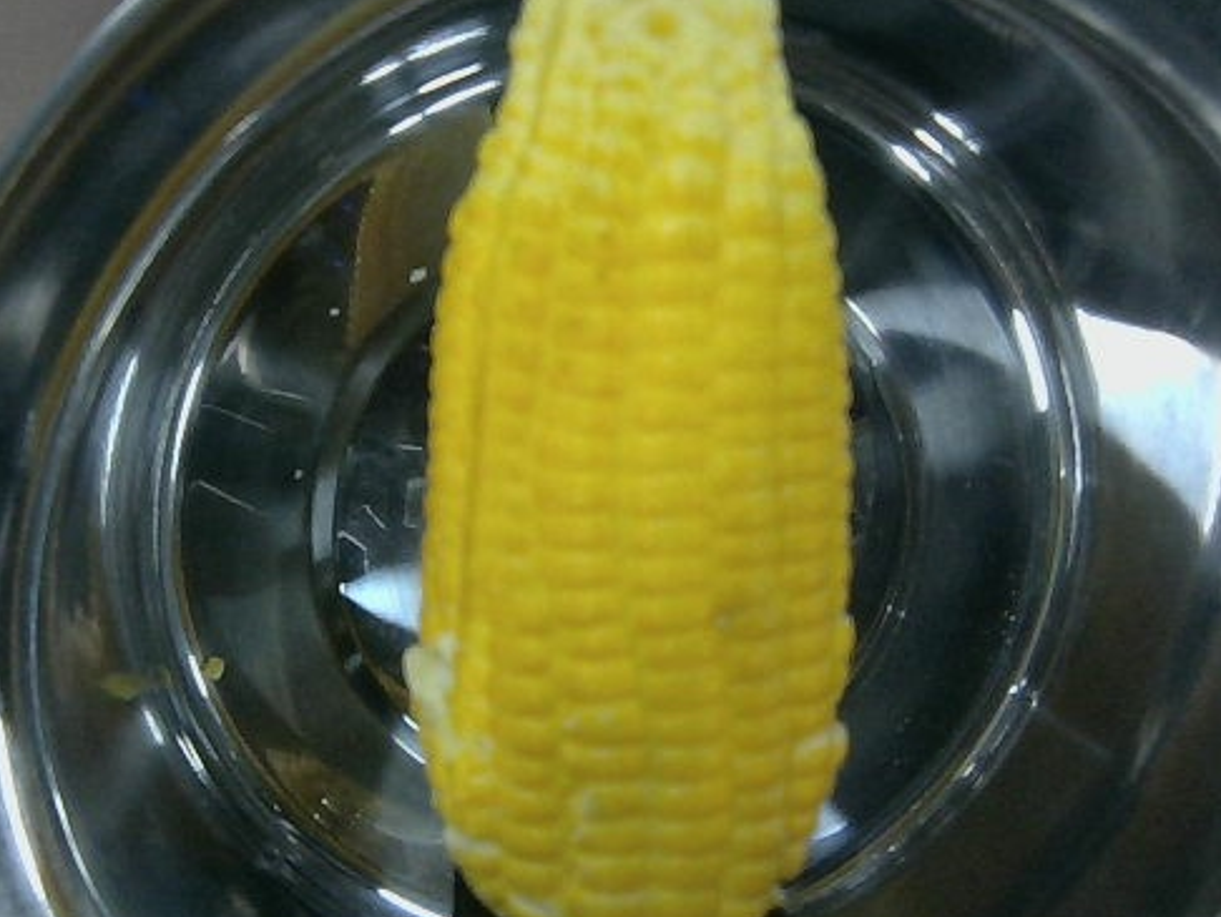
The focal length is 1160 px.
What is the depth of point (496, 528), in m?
0.116
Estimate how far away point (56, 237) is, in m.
0.148
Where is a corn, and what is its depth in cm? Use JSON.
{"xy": [629, 667], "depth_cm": 11.4}
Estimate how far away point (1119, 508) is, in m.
0.232
